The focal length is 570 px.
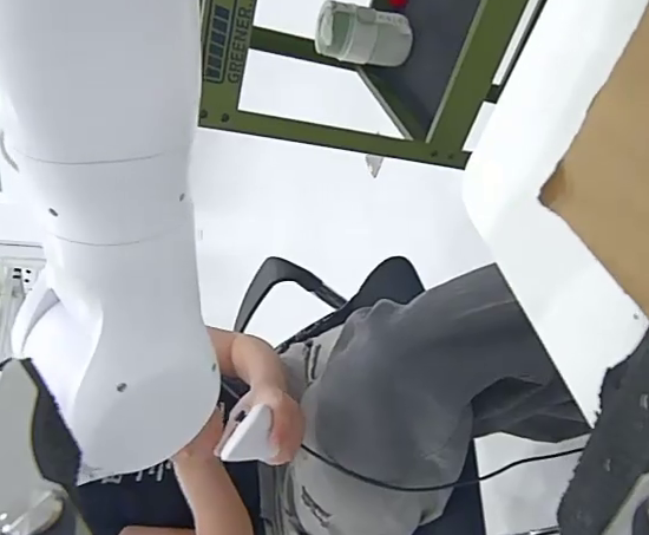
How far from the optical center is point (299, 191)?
110.50 inches

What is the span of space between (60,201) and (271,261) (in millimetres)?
740

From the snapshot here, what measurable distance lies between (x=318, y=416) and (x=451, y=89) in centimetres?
46.7

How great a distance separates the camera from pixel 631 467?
0.077 meters

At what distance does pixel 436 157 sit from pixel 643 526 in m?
0.774

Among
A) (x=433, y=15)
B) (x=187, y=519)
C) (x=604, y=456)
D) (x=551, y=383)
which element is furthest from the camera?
(x=433, y=15)

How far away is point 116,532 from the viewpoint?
69.9 centimetres

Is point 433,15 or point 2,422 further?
point 433,15

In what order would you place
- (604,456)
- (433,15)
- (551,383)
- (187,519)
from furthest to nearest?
1. (433,15)
2. (187,519)
3. (551,383)
4. (604,456)

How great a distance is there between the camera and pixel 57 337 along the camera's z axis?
285mm

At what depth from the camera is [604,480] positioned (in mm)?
81

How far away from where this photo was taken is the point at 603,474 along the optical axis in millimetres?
83

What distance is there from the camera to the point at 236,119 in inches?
28.07

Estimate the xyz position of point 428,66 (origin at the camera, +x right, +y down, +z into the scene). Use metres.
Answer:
(0.154, -0.308, 0.886)

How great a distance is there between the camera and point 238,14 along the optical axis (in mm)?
636

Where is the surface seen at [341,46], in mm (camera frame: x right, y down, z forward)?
(21, -356, 944)

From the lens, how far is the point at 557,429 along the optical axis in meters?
0.618

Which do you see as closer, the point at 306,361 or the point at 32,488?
the point at 32,488

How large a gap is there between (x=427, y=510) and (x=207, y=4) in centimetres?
64.3

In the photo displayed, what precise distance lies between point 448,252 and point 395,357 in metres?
1.151

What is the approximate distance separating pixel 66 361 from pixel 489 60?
65.3cm

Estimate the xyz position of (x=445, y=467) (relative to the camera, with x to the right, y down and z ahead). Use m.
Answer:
(0.134, 0.229, 0.625)

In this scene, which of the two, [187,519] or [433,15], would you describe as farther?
[433,15]
